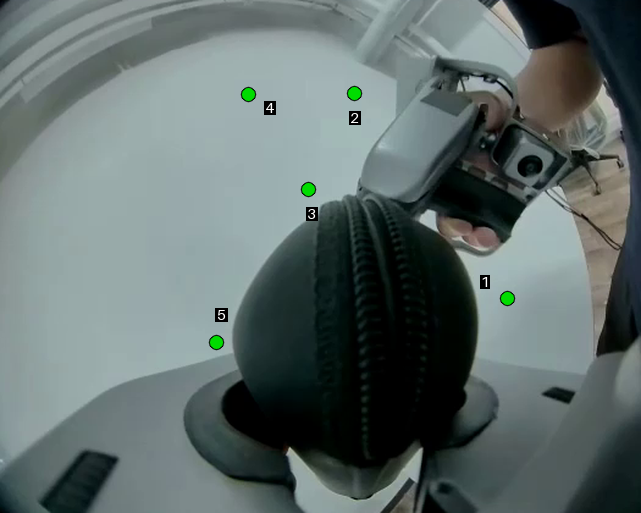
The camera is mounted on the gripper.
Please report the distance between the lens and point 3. ~67.3 centimeters
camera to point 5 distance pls ~46.2 centimeters
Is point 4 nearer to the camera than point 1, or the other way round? point 1
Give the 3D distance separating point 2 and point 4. ~58.6 centimeters
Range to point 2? ~84.1 centimeters
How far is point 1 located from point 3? ~84.0 centimeters
